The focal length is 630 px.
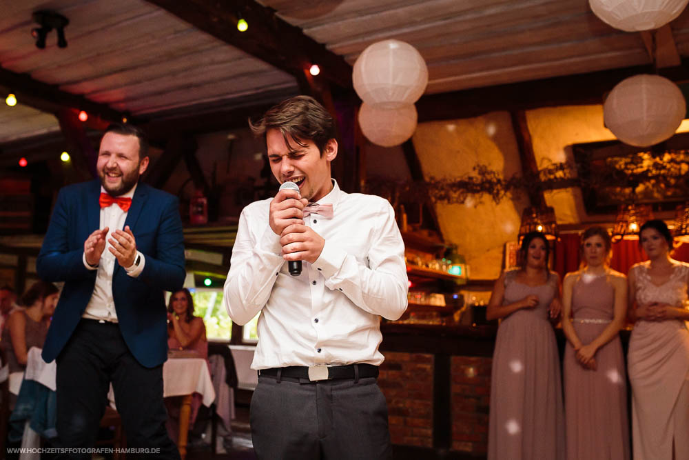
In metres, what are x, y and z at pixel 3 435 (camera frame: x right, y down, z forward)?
(-2.34, 1.41, 4.33)

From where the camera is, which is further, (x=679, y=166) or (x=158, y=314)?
(x=679, y=166)

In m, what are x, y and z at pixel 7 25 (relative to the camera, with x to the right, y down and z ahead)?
(-2.64, -1.60, 4.95)

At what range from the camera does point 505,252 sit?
323 inches

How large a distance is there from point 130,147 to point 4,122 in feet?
21.0

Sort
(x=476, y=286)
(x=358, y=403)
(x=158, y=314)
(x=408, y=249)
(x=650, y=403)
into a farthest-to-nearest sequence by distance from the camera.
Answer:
(x=476, y=286) → (x=408, y=249) → (x=650, y=403) → (x=158, y=314) → (x=358, y=403)

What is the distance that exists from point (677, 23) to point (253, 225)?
4.13 m

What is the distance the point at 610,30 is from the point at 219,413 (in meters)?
4.49

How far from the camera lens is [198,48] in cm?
535

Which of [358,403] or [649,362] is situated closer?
[358,403]

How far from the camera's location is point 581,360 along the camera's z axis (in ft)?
14.6

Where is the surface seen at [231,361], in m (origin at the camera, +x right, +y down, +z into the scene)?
(-1.14, 1.32, 6.36)

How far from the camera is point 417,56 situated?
146 inches

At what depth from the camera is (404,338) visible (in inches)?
219

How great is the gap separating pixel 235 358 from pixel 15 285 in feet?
15.4

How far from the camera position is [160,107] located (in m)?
7.11

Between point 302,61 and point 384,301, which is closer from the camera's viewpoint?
point 384,301

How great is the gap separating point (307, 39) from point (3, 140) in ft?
18.4

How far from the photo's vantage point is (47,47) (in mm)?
5352

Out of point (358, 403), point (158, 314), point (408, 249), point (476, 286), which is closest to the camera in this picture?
point (358, 403)

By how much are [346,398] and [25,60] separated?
5420 millimetres

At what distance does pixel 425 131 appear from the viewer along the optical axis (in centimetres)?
821

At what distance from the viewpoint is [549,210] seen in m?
6.92
